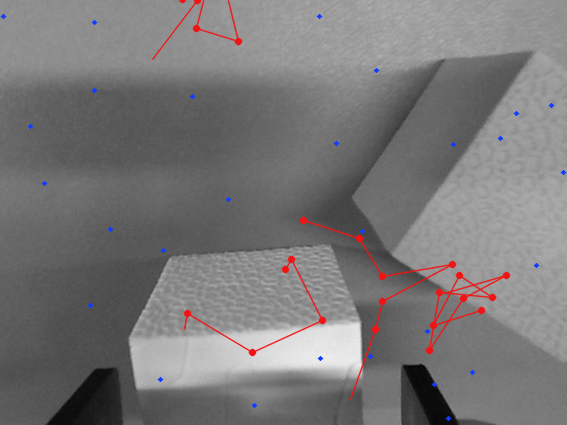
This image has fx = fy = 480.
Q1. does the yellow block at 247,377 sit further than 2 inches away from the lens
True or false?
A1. true

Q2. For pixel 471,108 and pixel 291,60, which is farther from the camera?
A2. pixel 291,60

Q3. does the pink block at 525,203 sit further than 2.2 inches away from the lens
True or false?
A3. true

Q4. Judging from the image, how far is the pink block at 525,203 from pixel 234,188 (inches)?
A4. approximately 3.8 inches

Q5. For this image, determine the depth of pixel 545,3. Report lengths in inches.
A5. approximately 6.1 inches

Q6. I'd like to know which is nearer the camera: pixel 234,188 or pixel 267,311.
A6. pixel 267,311

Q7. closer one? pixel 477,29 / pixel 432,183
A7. pixel 432,183

